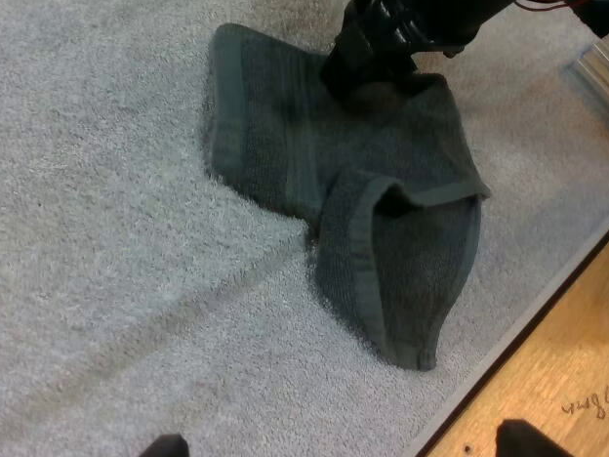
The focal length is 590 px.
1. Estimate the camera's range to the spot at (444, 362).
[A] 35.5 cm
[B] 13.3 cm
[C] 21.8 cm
A
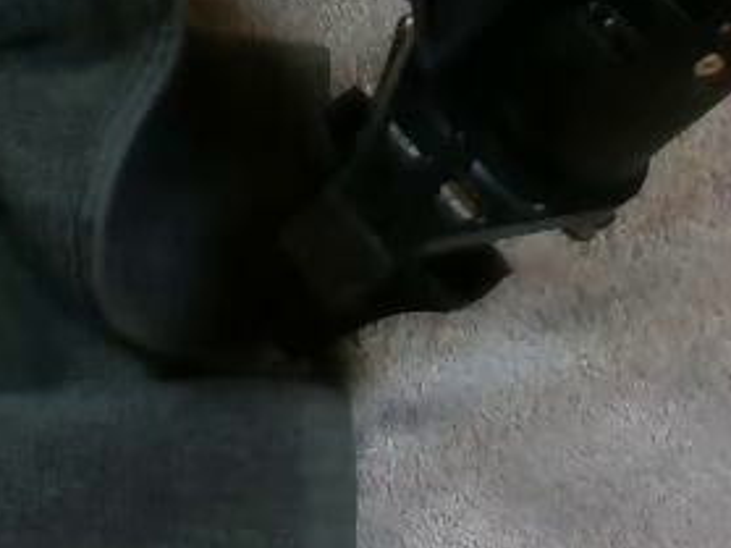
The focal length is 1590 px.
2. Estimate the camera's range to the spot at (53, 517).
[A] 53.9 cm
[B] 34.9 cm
B
